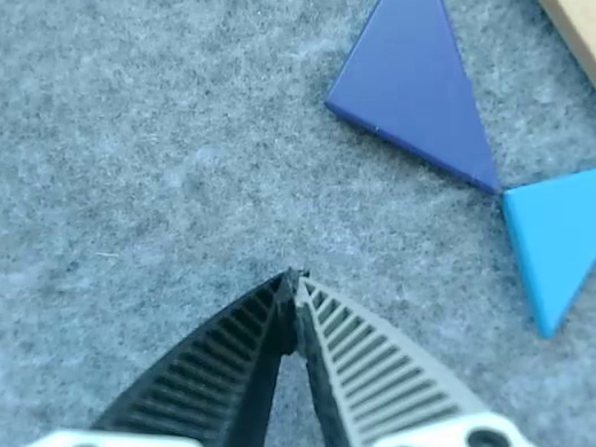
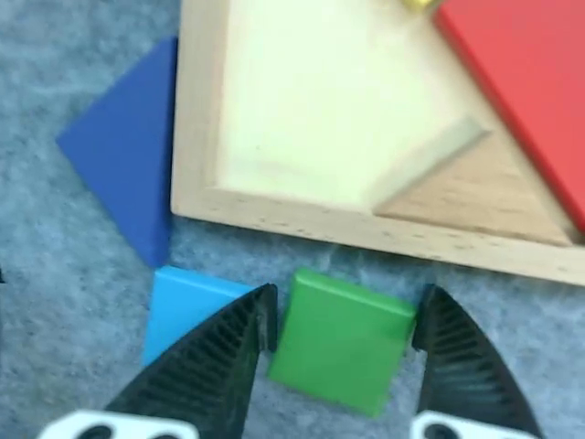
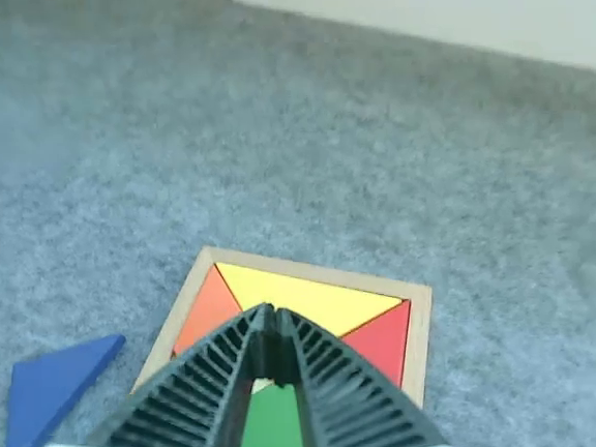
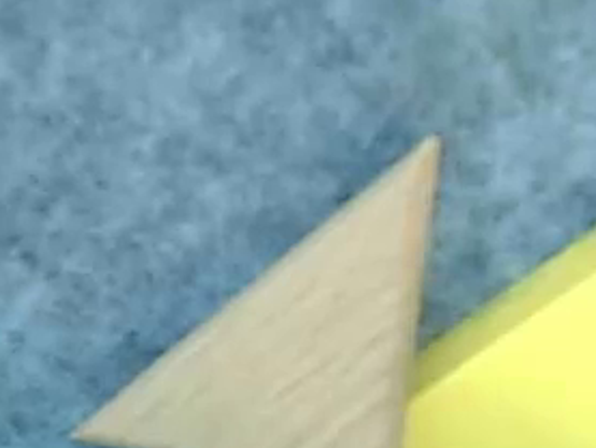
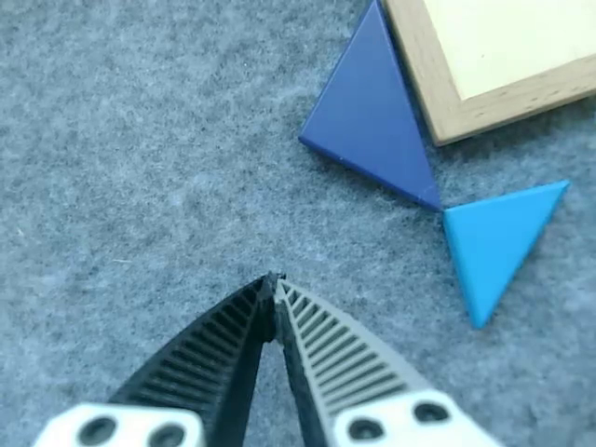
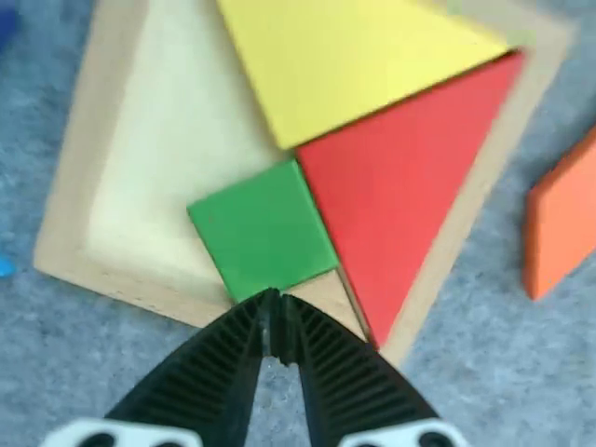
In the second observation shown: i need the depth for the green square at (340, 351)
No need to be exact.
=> about 12 centimetres
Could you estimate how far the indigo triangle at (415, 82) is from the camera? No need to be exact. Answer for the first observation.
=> about 12 centimetres
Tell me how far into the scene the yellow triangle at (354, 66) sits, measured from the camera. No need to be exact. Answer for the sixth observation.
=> about 12 centimetres
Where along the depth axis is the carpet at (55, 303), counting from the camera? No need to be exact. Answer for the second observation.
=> about 14 centimetres
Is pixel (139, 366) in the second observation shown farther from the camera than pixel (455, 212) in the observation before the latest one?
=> yes
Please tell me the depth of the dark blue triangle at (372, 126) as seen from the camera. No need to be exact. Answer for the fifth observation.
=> about 12 centimetres
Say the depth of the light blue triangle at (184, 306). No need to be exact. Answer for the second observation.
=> about 12 centimetres
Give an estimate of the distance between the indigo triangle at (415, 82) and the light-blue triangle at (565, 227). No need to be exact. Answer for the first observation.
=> about 5 centimetres
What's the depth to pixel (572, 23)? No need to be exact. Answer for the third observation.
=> about 36 centimetres
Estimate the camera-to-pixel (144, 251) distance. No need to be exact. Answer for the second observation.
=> about 12 centimetres
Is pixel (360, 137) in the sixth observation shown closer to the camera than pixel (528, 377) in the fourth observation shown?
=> no
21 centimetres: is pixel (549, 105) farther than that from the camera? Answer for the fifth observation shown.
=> no
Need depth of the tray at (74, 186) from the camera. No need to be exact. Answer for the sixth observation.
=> about 13 centimetres
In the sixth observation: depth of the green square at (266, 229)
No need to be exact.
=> about 13 centimetres
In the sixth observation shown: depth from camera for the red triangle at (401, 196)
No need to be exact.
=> about 12 centimetres
